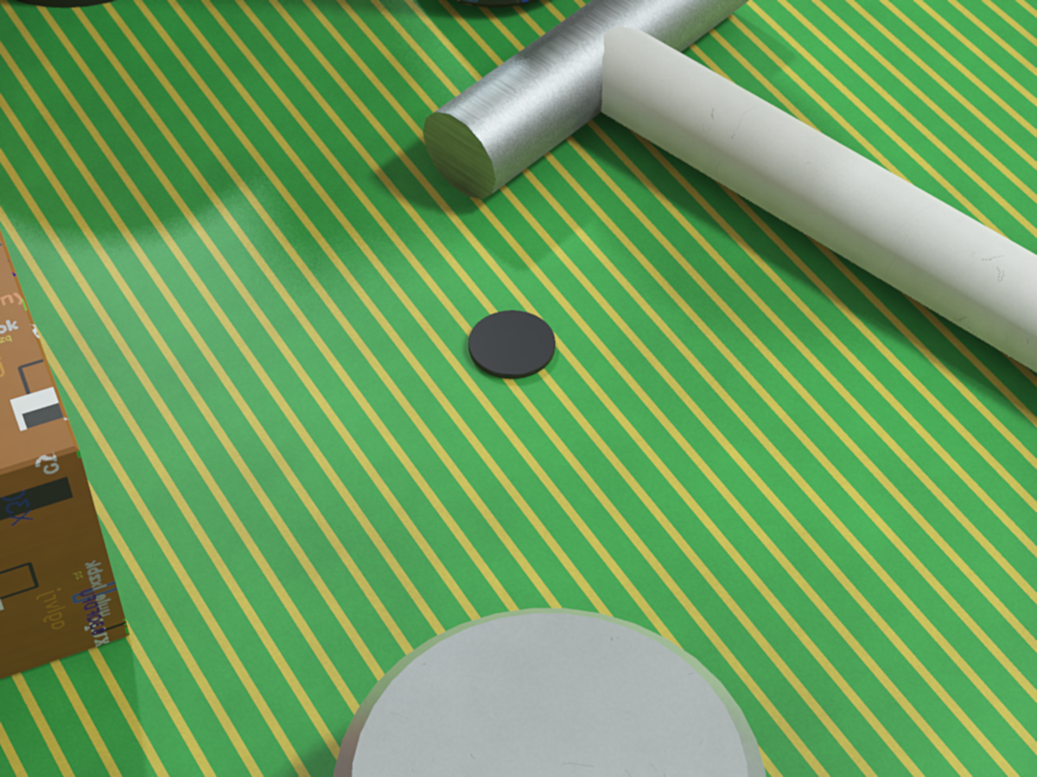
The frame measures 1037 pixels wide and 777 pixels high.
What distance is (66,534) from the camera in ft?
1.376

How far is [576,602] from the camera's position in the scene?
0.459 metres

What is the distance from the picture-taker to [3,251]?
0.438m

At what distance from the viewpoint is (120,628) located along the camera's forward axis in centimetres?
45.0

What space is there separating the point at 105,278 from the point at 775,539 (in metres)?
0.188

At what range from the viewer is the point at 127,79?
578 millimetres

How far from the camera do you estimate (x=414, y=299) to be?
521 millimetres

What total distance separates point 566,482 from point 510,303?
0.060 metres

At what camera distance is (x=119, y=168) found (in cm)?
55.3

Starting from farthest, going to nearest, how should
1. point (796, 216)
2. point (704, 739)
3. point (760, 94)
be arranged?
point (760, 94), point (796, 216), point (704, 739)

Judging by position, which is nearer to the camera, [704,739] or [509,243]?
[704,739]

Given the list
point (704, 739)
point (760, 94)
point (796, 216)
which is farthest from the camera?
point (760, 94)

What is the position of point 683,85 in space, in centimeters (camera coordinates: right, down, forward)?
(4.4, -8.1, 53.7)

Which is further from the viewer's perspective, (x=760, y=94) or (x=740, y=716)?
(x=760, y=94)

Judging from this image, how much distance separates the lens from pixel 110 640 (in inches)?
17.77

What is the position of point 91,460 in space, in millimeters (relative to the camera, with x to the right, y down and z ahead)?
(-103, 17, 487)

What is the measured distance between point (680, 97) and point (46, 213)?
173mm

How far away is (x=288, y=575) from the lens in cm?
46.4

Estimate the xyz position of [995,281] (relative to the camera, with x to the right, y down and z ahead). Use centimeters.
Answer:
(11.6, -2.6, 49.2)

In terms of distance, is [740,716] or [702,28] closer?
[740,716]

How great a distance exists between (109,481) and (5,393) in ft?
0.245

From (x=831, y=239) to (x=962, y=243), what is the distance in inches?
1.39

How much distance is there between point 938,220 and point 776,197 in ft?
0.143
